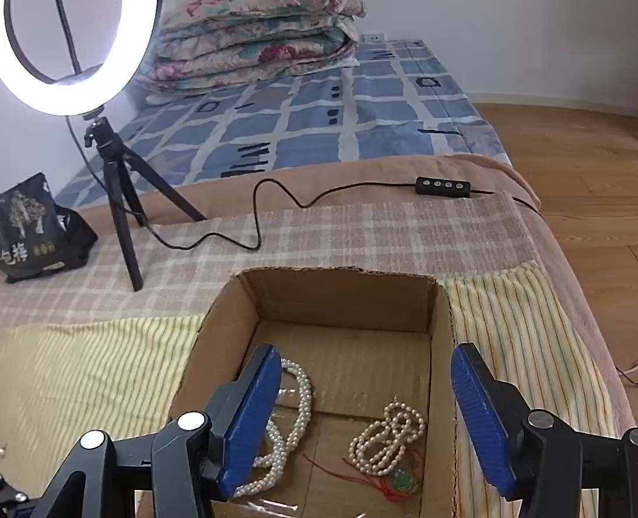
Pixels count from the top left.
<question>Which would the camera see as farther away: pixel (348,168) or pixel (181,41)?</question>
<answer>pixel (181,41)</answer>
<question>Quick one: depth of pixel (202,260), in mm? A rough figure will do. Just the number.</question>
<answer>405</answer>
<question>Along the viewing direction, how far away is pixel (558,356), in mm? A rough figure will do. Just the number.</question>
<answer>233</answer>
<question>Give me the depth of pixel (72,228). Report lengths in mm. A rough figure will do. Just the number.</question>
<answer>432</answer>
<question>how far is it pixel (189,221) to pixel (558,356)
Report lengths in mm. A rough figure will do. Just the number.</question>
<answer>456</answer>
<question>distance camera pixel (289,171)
Report lengths in mm. A rough figure will do. Just the number.</question>
<answer>509</answer>
